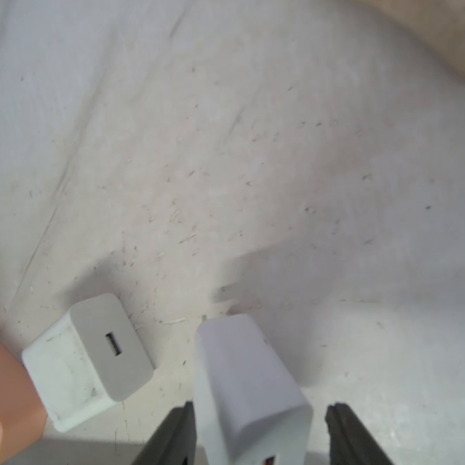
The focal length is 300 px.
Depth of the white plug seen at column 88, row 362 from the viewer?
about 15.3 centimetres

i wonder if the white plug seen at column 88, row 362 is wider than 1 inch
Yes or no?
yes

